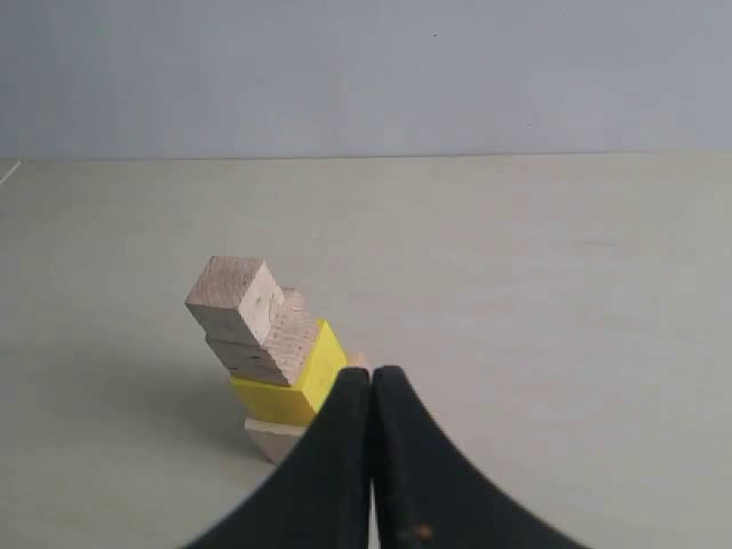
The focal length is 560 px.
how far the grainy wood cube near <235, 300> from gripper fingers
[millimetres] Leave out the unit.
223
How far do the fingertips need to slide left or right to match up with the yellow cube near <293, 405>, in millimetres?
50 left
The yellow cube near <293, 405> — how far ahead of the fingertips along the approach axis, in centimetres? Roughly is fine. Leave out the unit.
24
